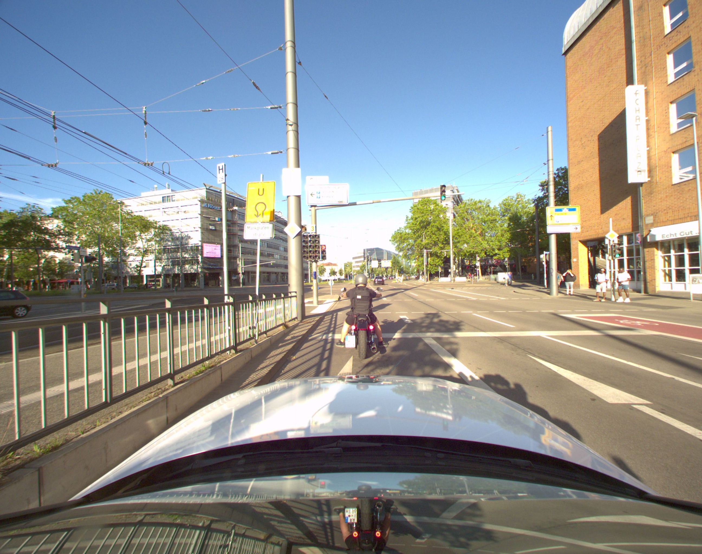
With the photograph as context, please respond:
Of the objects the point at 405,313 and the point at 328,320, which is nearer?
the point at 328,320

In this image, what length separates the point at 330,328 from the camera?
7840mm

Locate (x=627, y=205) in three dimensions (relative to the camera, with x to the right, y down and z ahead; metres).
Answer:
(17.64, -4.50, 17.09)

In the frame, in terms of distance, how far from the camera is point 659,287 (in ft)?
50.6

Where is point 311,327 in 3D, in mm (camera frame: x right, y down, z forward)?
(-1279, 1473, 7541)

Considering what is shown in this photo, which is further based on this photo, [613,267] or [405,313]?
[613,267]

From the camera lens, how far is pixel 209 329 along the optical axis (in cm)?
354

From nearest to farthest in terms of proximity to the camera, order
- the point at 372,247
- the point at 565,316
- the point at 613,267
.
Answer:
the point at 565,316 → the point at 613,267 → the point at 372,247

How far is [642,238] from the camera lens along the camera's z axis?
1599cm

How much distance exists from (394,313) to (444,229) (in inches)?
2065

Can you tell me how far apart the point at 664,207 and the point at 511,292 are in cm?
993

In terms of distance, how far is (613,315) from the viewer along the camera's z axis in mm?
9557

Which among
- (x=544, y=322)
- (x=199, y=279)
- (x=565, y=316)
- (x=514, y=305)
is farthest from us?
(x=199, y=279)

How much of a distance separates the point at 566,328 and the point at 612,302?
9.57 metres

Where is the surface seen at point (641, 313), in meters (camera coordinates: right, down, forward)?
(10.73, 1.42, 9.88)

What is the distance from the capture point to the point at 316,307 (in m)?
13.2

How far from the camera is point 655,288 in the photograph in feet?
51.0

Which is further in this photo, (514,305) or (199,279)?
(199,279)

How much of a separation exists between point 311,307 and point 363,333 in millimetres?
8330

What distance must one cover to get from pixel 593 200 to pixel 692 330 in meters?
16.7

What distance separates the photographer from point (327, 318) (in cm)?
954

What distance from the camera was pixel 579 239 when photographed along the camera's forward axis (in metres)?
20.8

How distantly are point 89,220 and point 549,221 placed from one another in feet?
230
